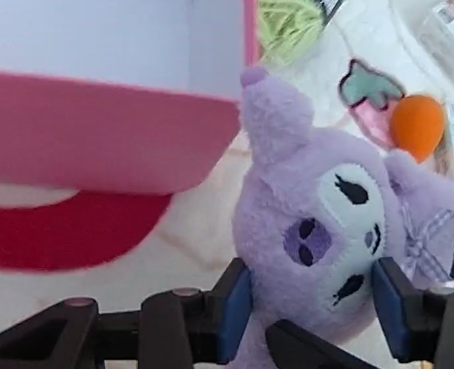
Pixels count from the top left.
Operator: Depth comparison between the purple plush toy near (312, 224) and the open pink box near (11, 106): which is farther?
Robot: the open pink box
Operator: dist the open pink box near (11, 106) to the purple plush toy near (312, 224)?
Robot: approx. 12.5 cm
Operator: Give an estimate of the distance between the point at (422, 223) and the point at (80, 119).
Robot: approx. 13.9 cm
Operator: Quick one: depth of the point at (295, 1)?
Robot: approx. 28.3 cm
